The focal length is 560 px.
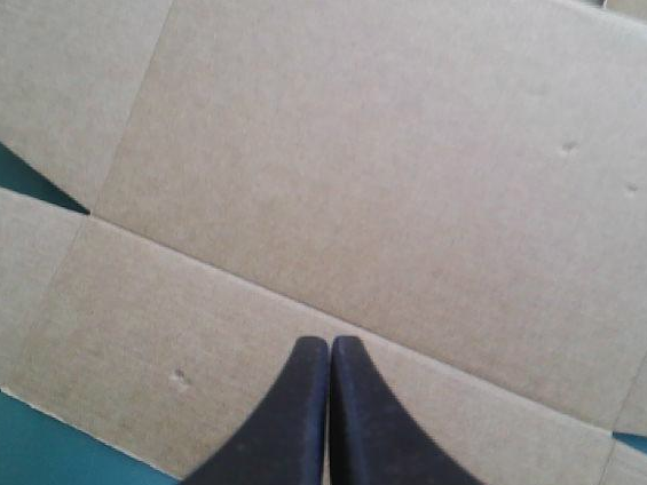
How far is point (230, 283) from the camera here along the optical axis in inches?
12.50

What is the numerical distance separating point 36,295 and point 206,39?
0.572 ft

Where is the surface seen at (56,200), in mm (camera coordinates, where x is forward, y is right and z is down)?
(329, -155, -24)

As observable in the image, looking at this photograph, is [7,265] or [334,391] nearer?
[334,391]

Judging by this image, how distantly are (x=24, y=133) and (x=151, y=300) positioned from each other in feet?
0.412

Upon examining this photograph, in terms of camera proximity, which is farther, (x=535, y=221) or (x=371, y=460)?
(x=535, y=221)

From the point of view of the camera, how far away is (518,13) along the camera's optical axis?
1.070 feet

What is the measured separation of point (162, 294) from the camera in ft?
1.035

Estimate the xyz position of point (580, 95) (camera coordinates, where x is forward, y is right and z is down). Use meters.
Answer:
(0.322, 0.145, -0.084)

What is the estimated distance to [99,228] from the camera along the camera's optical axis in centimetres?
32.2

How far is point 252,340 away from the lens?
0.309 meters

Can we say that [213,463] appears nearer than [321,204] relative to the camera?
Yes

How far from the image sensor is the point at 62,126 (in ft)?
1.088

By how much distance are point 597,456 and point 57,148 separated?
13.26 inches

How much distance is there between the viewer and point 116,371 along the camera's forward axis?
0.307 metres

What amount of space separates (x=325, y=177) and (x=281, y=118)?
1.74 inches

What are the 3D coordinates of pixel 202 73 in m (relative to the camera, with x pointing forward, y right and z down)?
(0.337, -0.073, -0.101)

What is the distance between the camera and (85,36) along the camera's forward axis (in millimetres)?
338

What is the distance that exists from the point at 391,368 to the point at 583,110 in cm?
18.2

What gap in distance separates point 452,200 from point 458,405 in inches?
4.45

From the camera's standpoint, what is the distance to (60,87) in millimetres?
334
